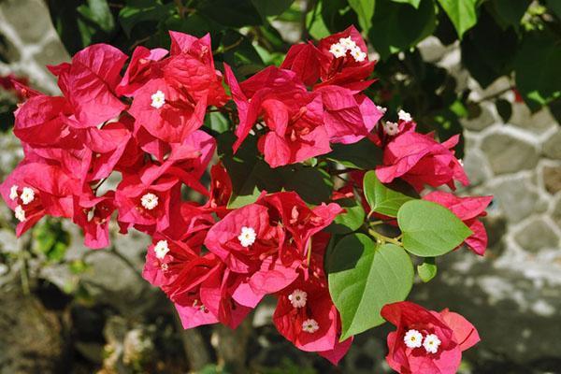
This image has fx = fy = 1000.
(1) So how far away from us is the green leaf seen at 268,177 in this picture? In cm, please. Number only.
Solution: 61.6
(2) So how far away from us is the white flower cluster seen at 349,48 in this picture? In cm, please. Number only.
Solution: 60.9
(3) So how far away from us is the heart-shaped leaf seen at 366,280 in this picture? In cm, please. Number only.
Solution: 59.2
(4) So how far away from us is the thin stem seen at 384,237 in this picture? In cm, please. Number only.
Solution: 62.5
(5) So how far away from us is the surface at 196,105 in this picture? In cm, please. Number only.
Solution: 58.6
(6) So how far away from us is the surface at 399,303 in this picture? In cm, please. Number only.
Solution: 59.5
